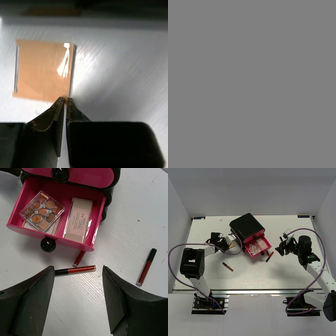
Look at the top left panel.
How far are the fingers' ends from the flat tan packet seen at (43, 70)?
1.8 inches
